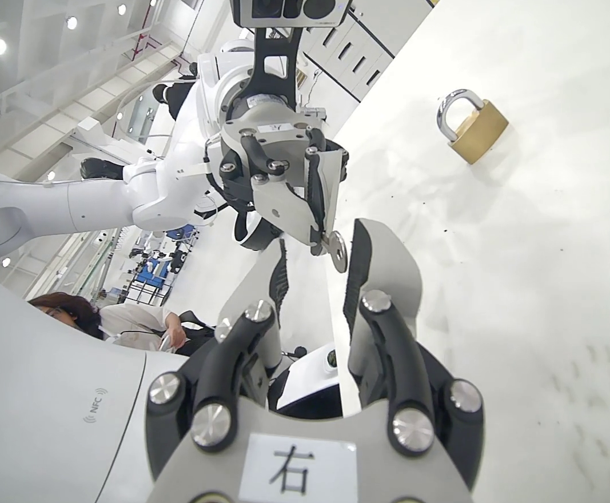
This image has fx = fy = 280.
- Give the depth of the surface at column 567, row 199 relative to the camera.
- 165 mm
- The surface at column 355, row 73 or the surface at column 471, row 65, which one's closer?
- the surface at column 471, row 65
- Find the distance between the surface at column 47, row 38 and the surface at column 180, row 16.
- 2509 mm
- How far is the surface at column 509, row 406 from where the picture was taken?
- 152 mm
- How big is the depth gap between the surface at column 180, row 16 and the surface at column 47, row 38?
- 1573 mm
- How far does the surface at column 262, row 311 lie from the point of view of this shot?
- 88 mm
